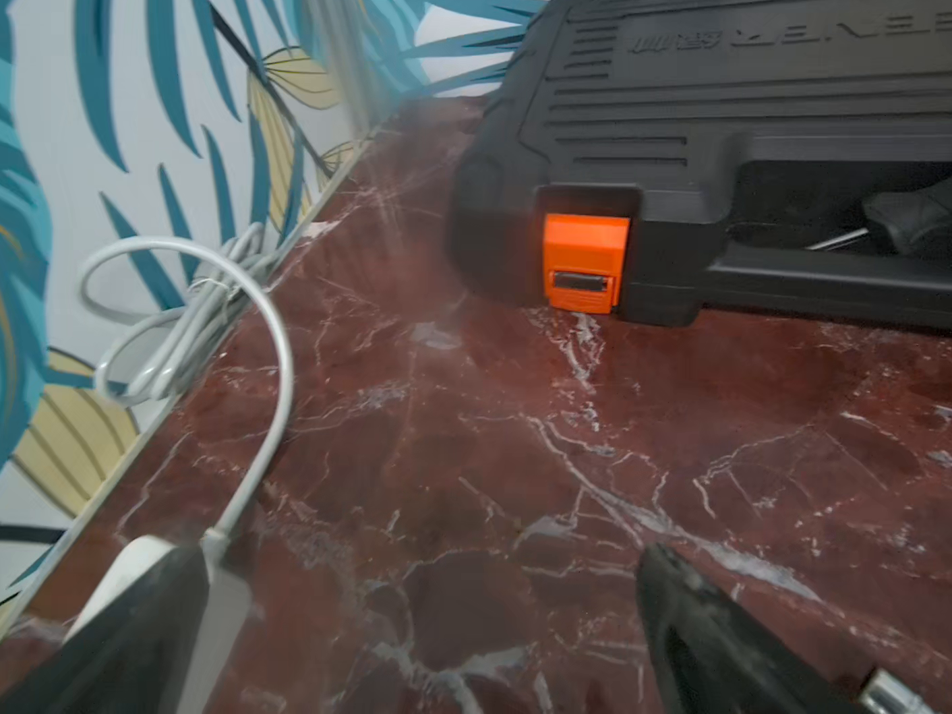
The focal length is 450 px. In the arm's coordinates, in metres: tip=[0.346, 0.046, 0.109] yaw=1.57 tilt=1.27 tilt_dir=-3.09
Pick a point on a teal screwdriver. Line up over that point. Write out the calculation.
Teal screwdriver: at (950, 212)
Going straight down, the gripper lands at: (461, 662)
Offset right in the image ≈ 0.197 m
Offset up in the image ≈ 0.109 m
Image right, in the arm's axes = (cos(yaw), sin(yaw)) = (cos(1.57), sin(1.57)) = (0.001, 1.000)
Image up, in the arm's axes = (-sin(yaw), cos(yaw)) = (-1.000, 0.001)
Move = offset right × image right + offset up × image up = 0.197 × (0.001, 1.000) + 0.109 × (-1.000, 0.001) = (-0.109, 0.197) m
New position = tip + move = (0.346, 0.046) + (-0.109, 0.197) = (0.237, 0.243) m
Length of the move = √((-0.109)² + 0.197²) = 0.225 m
Lined up to begin with (within 0.02 m)? 0.225 ≥ 0.02, so no
